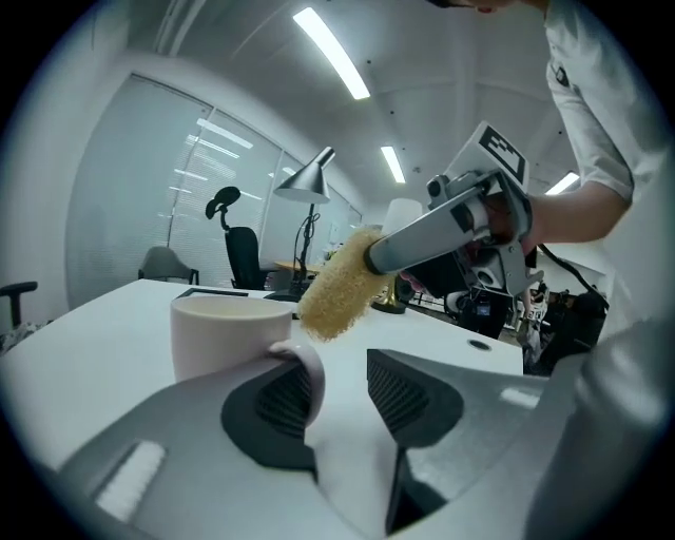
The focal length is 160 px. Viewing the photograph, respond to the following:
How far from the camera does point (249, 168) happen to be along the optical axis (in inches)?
64.78

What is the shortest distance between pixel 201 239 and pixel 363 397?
1.98 meters

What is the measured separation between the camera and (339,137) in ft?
8.72

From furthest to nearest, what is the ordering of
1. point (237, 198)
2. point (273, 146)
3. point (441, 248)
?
point (273, 146), point (237, 198), point (441, 248)

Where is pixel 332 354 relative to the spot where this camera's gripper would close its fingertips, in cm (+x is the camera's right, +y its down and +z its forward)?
(-1.7, 7.1, 11.0)

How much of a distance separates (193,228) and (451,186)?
6.602ft

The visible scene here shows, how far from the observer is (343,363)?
0.20 metres

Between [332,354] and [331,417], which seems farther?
[332,354]

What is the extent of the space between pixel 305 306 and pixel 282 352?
3.8 cm

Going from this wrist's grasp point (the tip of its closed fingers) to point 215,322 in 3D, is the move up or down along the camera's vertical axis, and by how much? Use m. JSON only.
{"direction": "up", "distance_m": 0.028}

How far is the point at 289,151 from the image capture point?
2040mm

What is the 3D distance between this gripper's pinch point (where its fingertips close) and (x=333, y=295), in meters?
0.04

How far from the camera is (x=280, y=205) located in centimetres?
216.7

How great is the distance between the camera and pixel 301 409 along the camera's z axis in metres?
0.07

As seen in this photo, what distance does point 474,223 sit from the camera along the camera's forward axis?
9.8 cm

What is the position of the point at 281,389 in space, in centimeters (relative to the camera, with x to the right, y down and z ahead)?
(-2.7, 5.5, 6.1)

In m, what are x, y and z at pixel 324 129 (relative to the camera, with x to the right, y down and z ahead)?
(-0.277, -2.675, 2.410)

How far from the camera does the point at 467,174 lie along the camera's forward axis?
0.350 feet

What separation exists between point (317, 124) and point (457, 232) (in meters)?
3.44

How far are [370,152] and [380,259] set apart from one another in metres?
3.90

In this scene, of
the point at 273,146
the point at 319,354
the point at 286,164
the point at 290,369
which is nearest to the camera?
the point at 290,369

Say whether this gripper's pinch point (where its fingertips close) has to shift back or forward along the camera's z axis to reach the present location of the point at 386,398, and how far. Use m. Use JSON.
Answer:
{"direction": "back", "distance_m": 0.036}

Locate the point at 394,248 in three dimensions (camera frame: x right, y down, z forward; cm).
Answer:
(3.7, -1.5, 10.2)

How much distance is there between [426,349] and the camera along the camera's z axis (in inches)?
10.46

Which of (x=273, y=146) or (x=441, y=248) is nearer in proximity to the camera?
(x=441, y=248)

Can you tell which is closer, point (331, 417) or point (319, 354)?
point (331, 417)

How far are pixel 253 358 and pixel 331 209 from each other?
3.44 m
